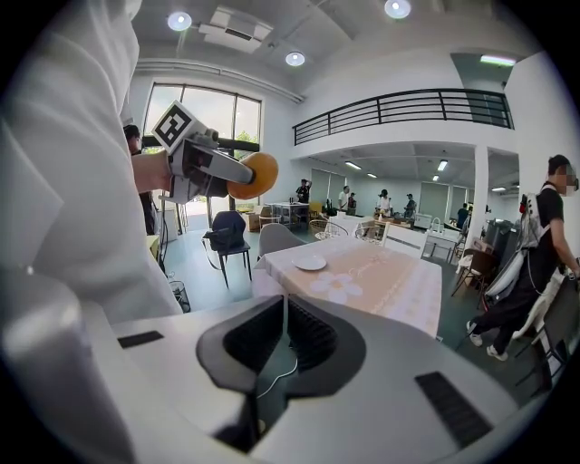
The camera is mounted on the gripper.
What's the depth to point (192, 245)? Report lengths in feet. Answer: 9.0 feet
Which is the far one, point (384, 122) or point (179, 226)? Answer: Point (179, 226)
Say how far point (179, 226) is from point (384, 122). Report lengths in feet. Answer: 20.3 feet
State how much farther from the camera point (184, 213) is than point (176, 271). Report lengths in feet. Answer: 6.0 feet
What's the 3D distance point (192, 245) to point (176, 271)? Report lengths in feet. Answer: 3.8 feet
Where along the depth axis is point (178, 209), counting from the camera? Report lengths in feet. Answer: 11.2 feet
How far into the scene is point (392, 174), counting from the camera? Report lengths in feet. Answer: 16.9 feet
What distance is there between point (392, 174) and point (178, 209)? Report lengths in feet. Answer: 27.7 feet
